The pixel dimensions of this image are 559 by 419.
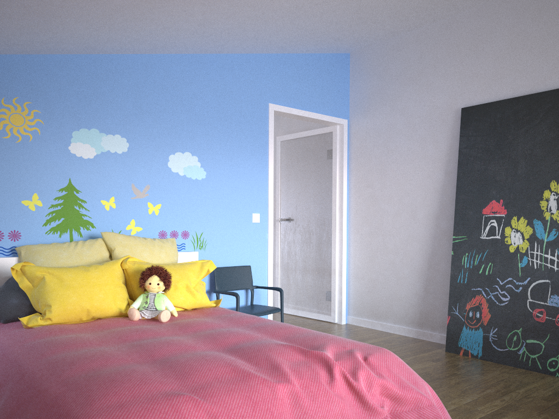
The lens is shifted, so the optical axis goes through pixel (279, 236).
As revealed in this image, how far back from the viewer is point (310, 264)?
5.33 meters

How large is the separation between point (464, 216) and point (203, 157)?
7.14 feet

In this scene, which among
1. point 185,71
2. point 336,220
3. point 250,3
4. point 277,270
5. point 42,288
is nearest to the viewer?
point 42,288

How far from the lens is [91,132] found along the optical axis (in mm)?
3389

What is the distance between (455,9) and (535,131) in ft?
4.02

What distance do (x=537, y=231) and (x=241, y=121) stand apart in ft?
8.18

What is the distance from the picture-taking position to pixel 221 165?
407cm

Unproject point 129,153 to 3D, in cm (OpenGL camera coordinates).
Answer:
(-110, 61, -356)

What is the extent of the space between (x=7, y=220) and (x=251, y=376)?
7.00 feet

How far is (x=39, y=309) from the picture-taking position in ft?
8.82

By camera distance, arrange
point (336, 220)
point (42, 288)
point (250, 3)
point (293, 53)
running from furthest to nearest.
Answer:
point (336, 220) → point (293, 53) → point (250, 3) → point (42, 288)

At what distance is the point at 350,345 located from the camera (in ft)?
7.48

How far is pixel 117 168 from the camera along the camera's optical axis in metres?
3.51

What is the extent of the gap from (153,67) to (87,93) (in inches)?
22.3

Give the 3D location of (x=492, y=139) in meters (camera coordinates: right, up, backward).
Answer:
(1.67, 0.76, -3.80)

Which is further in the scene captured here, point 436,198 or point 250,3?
point 436,198

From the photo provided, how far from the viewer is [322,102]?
480 centimetres

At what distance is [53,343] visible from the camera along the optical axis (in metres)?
2.22

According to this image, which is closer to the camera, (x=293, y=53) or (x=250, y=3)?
(x=250, y=3)

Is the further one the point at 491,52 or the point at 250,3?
the point at 491,52

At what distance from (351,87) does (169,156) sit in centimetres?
224

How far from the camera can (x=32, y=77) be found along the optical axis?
3.14 meters

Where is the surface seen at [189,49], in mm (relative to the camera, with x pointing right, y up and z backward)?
(-695, 1437, -3719)
